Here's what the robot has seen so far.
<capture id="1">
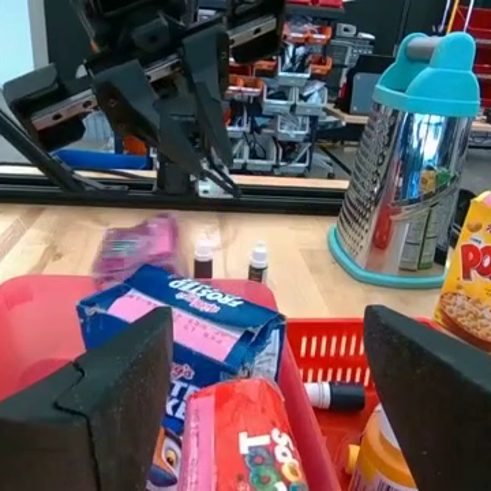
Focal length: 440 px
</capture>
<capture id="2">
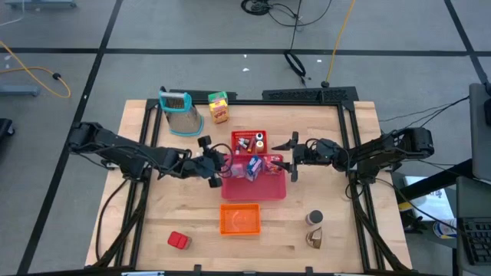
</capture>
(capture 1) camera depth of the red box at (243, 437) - 12 cm.
